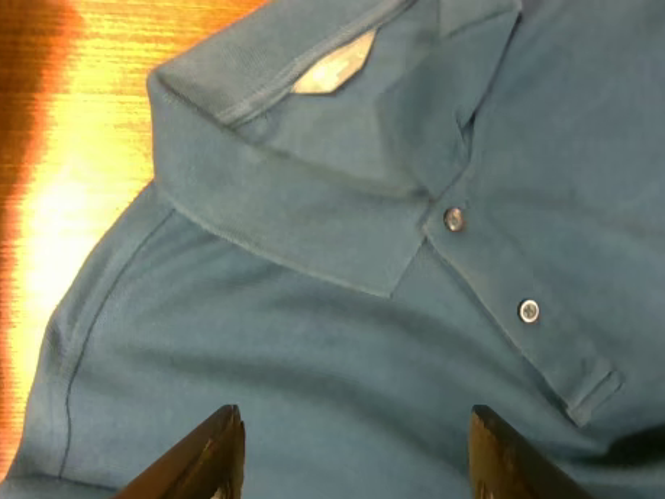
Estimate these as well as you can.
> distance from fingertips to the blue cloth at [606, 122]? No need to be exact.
about 236 mm
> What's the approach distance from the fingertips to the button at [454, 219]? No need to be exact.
about 154 mm
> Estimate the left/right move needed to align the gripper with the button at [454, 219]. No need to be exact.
48 mm right
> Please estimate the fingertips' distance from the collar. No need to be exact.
about 147 mm
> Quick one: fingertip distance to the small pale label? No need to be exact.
about 192 mm
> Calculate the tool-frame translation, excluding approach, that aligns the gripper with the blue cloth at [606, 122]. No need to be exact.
135 mm right, then 28 mm up
